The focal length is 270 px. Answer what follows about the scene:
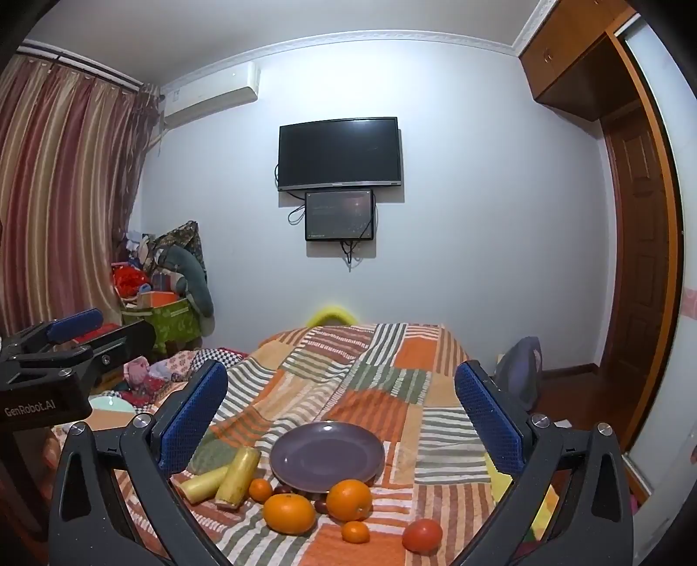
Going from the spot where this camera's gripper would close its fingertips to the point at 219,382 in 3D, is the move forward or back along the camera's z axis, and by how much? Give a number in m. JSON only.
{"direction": "back", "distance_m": 0.026}

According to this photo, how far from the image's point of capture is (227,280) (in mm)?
1722

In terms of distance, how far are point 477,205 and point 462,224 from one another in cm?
15.7

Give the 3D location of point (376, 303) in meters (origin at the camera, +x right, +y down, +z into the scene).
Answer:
(0.213, 0.086, 1.595)

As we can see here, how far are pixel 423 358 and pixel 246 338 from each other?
4.470 ft

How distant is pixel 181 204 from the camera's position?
1.696 metres

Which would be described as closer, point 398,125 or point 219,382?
point 219,382

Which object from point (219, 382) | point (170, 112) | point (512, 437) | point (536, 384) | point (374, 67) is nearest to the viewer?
point (512, 437)

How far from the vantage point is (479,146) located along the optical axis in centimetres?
133.8

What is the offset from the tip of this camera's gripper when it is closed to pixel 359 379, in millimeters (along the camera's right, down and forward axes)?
(48, 198, 547)

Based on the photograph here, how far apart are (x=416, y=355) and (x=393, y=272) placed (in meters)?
0.845

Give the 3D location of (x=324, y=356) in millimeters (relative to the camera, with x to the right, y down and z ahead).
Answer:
(-45, 196, 770)

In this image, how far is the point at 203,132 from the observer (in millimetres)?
1589

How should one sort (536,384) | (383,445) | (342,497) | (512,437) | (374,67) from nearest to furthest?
(512,437) → (342,497) → (383,445) → (536,384) → (374,67)

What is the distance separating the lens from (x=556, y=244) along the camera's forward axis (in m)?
1.341

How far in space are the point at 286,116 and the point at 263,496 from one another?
1.883m

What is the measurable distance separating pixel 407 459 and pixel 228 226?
1.697 m

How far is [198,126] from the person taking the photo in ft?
5.203

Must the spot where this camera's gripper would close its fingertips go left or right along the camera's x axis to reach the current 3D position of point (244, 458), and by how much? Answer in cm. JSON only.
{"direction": "left", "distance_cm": 14.2}

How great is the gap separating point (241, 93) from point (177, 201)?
926 millimetres

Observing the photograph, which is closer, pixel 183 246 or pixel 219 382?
pixel 219 382

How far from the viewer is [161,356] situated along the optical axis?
4.454 feet

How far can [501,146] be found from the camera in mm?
1310

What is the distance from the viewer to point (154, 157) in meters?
1.681

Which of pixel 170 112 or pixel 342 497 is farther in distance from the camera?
pixel 170 112

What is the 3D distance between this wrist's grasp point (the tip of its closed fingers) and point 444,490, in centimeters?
34.7

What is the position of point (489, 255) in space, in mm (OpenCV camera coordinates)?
(898, -204, 1439)
